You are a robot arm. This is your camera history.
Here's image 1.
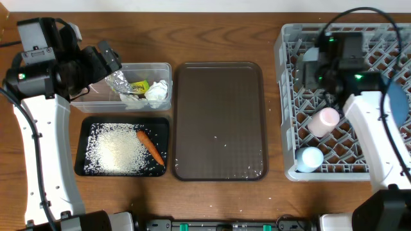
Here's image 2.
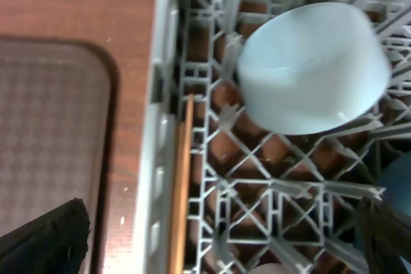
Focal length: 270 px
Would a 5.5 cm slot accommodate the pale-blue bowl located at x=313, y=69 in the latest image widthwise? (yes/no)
no

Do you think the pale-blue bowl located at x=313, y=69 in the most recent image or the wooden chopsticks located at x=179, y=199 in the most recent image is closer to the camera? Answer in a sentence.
The pale-blue bowl is nearer the lens.

